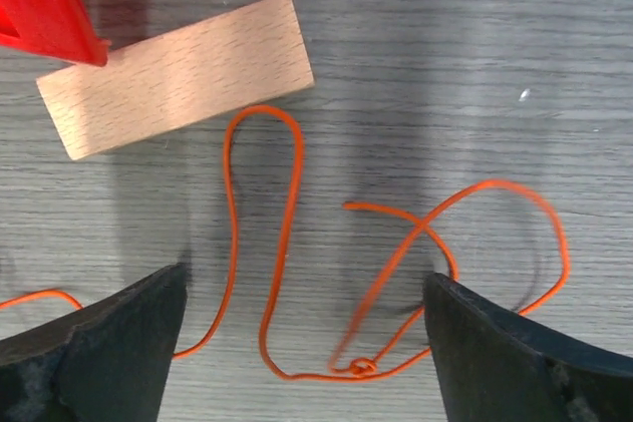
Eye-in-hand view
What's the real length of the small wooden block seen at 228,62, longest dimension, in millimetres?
74
